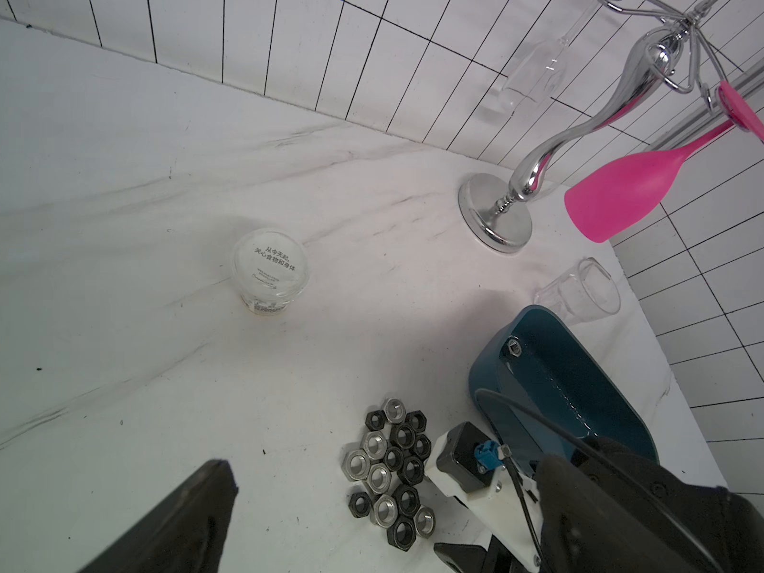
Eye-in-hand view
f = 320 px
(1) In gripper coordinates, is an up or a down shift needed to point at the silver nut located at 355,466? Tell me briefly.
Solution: Move the gripper down.
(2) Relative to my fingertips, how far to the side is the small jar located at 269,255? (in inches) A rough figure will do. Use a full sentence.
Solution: The left/right gap between the gripper fingers and the small jar located at 269,255 measures 4 in left.
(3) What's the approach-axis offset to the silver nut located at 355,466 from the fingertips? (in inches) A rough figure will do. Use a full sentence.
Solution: Ignoring sideways offset, the silver nut located at 355,466 is ahead of the fingertips along the gripper's axis by 5 in.
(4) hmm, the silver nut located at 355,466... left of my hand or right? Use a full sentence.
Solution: With respect to the fingers, the silver nut located at 355,466 is located on the left.
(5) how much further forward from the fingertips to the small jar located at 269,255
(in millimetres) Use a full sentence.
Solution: In the gripper's forward direction, the gap from the tips to the small jar located at 269,255 measures 215 mm.
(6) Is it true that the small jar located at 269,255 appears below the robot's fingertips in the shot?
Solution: No.
